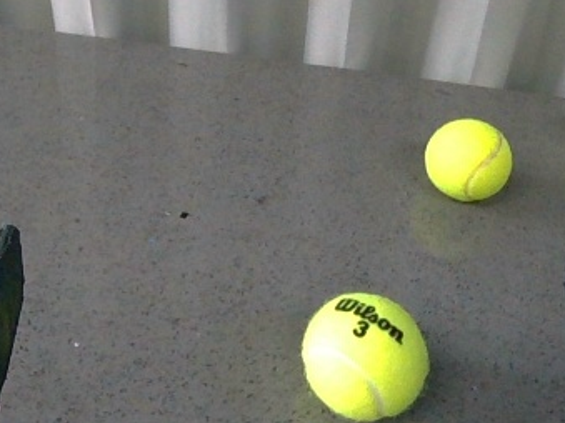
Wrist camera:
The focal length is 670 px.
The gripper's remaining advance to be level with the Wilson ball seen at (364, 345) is 16.7 cm.
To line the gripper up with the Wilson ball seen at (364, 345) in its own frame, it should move 6.4 cm right and 21.4 cm down.
